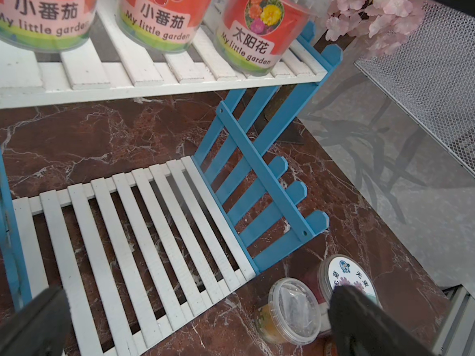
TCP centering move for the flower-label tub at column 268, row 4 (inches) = right by 2 and up by 3
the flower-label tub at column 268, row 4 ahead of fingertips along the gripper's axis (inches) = 5
